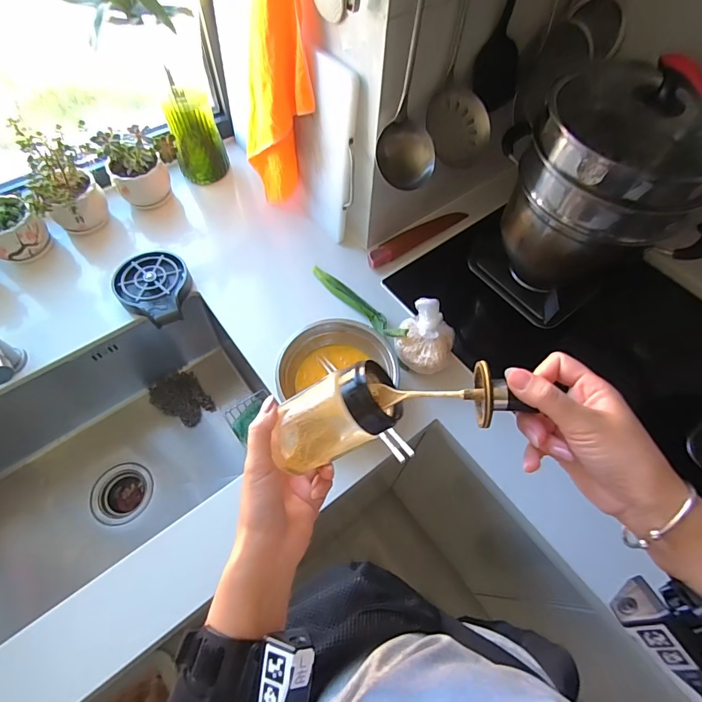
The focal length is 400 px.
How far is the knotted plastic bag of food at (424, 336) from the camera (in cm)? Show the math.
Edges: (424, 297), (424, 374)
Physical span ~ 11.9 cm
Span in pixels = 374 - 297 = 77 px
Distance = focal length * physical span / span in pixels = 400 * 11.9 / 77 = 61.8 cm
